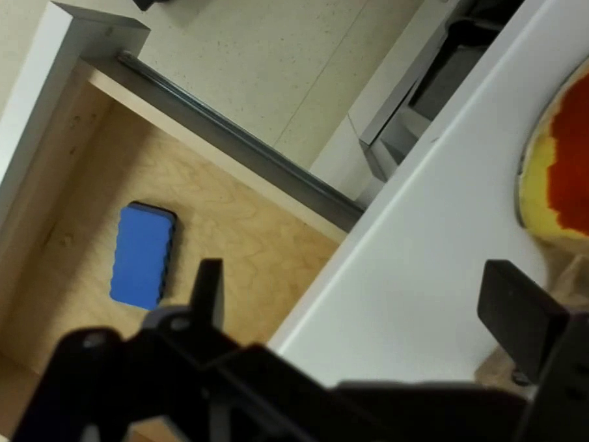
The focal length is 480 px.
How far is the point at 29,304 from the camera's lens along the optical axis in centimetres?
54.7

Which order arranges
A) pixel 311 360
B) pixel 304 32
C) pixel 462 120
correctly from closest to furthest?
pixel 462 120, pixel 311 360, pixel 304 32

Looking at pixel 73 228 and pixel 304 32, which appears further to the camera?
pixel 304 32

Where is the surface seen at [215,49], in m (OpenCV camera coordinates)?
(-0.206, -0.442, 1.221)

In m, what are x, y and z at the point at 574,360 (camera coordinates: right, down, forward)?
(0.055, 0.028, 0.098)

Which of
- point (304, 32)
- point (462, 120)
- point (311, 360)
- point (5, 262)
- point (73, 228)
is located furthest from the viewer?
point (304, 32)

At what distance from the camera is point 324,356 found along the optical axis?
0.356 meters

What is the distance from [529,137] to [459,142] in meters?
0.038

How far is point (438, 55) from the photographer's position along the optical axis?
0.631 meters

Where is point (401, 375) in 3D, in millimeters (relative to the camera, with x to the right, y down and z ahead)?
(79, 114, 359)

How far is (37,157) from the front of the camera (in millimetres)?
365

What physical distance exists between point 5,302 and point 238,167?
1.081 ft

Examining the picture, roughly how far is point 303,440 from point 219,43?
1.259m

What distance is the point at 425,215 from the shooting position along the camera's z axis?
1.041 feet

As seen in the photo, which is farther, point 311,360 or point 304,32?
point 304,32

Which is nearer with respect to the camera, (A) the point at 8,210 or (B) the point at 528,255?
(B) the point at 528,255

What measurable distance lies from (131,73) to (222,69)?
854 millimetres

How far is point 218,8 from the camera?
3.909 feet

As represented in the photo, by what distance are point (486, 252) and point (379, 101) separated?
1.714 feet

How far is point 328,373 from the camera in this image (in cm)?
36.1

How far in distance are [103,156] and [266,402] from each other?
45.4 centimetres

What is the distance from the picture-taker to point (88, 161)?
48.4 centimetres

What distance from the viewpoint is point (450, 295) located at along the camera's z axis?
0.336 meters
